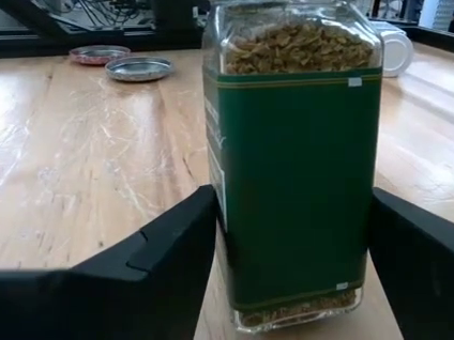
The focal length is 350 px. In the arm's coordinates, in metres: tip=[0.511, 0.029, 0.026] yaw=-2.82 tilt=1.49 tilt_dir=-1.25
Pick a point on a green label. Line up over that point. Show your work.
Green label: pixel (291, 181)
Going straight down, the gripper lands at: (290, 204)
Offset right in the image ≈ -0.002 m
Offset up in the image ≈ -0.016 m (as if seen from straight overhead; perspective puts the point's pixel above the landing spot)
Image right, in the arm's axes = (cos(yaw), sin(yaw)) = (cos(-2.82), sin(-2.82)) = (-0.949, -0.316)
Image up, in the arm's axes = (-sin(yaw), cos(yaw)) = (0.316, -0.949)
Move = offset right × image right + offset up × image up = -0.002 × (-0.949, -0.316) + (-0.016) × (0.316, -0.949) = (-0.003, 0.016) m
Goal = tip + move = (0.511, 0.029) + (-0.003, 0.016) = (0.508, 0.045) m
Length of the move = √((-0.003)² + 0.016²) = 0.016 m
Lined up before moving (within 0.02 m)? 0.016 < 0.02, so yes
